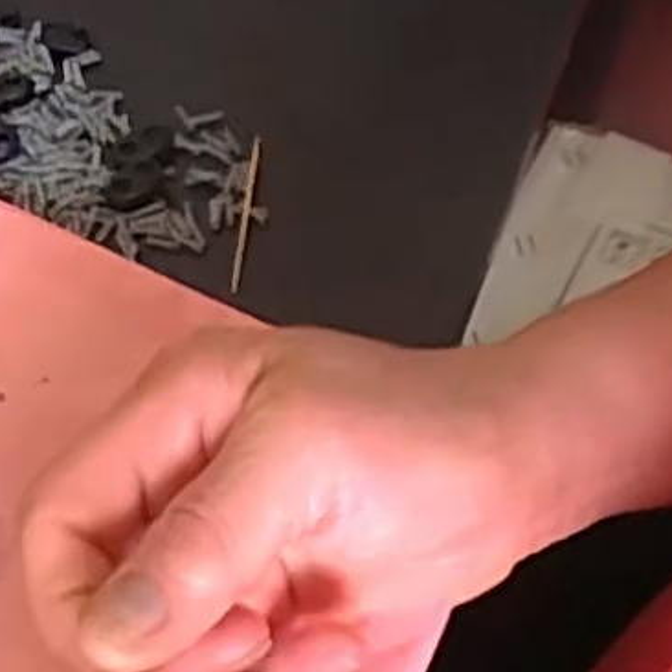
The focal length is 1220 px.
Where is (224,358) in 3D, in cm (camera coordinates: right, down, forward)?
(-2.5, 0.5, 26.9)

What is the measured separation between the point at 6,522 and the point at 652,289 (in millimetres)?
193

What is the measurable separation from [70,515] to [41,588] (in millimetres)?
17

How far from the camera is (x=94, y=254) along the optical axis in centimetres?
39.1

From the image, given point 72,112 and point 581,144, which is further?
point 581,144

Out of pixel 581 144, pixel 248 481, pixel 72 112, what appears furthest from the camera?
pixel 581 144

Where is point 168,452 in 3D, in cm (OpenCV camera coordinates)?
(-3.7, 2.5, 26.4)

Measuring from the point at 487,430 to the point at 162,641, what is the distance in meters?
0.084

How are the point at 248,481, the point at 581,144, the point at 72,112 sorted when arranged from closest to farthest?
1. the point at 248,481
2. the point at 72,112
3. the point at 581,144

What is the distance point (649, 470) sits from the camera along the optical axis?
320mm

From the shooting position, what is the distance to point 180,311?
378 millimetres

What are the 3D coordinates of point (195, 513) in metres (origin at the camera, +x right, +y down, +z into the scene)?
(-0.029, 0.037, 0.251)

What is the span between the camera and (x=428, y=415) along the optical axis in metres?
0.265

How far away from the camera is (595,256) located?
2.496ft

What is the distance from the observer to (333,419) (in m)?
0.254

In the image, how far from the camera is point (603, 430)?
0.976ft

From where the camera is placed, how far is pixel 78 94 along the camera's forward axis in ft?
1.426

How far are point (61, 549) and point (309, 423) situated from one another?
0.061 meters

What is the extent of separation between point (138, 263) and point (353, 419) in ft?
0.506

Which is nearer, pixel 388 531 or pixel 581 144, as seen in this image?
pixel 388 531

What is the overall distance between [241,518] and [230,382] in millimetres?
31

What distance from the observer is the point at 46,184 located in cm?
41.4
